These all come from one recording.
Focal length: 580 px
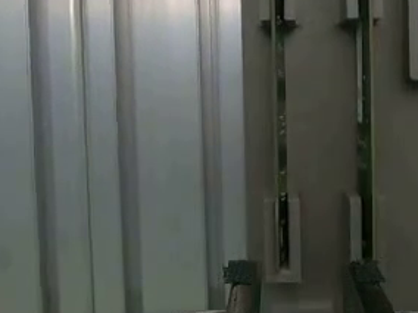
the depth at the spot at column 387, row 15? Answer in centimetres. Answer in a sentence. The depth is 24.9 cm.
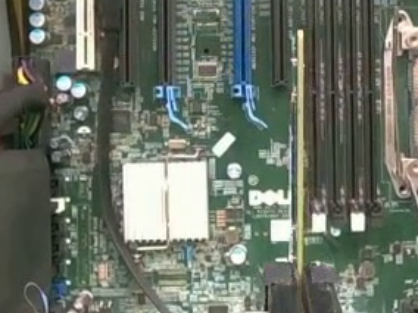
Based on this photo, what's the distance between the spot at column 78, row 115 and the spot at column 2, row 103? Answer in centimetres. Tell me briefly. Best guess: 6.6 cm.
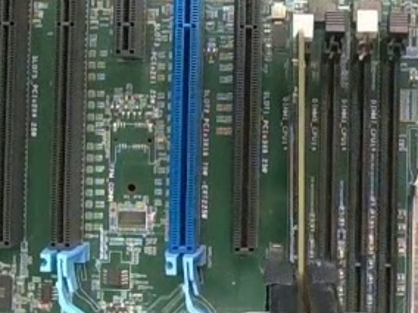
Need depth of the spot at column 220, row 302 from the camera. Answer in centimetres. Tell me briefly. Looks like 20.7 cm.
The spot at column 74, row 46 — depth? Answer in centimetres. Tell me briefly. Roughly 20.2 cm.
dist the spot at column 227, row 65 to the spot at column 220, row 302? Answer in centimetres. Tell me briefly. ~8.2 cm
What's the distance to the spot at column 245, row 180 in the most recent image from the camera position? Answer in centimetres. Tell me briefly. Depth: 19.7 cm.
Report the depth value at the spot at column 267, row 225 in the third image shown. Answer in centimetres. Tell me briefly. Approximately 20.2 cm.
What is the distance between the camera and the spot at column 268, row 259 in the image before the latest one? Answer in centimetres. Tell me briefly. Maybe 32.1 cm.
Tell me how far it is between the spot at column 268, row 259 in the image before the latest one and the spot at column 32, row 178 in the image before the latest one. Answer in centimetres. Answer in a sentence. The distance is about 12.9 cm.
